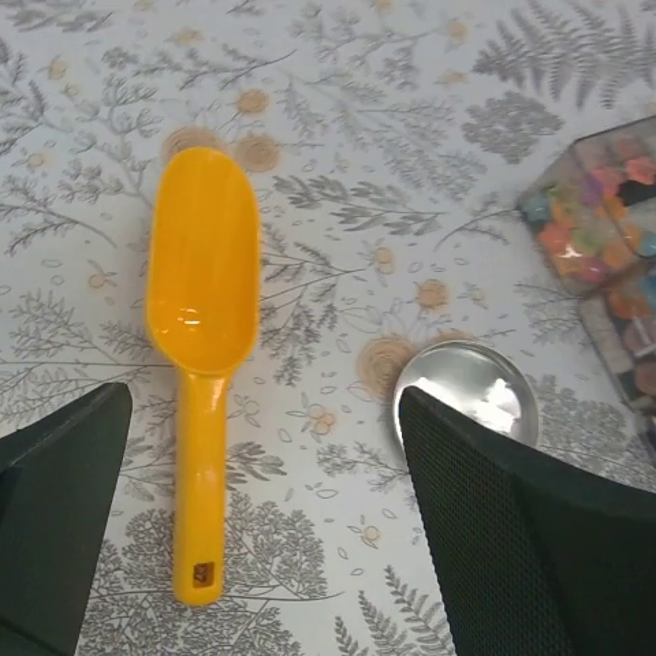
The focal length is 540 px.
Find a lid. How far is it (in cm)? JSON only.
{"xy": [468, 397], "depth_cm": 31.6}
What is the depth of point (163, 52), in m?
0.360
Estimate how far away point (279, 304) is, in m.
0.320
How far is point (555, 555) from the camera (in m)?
0.068
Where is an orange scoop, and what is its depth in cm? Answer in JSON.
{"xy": [202, 294], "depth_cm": 27.1}
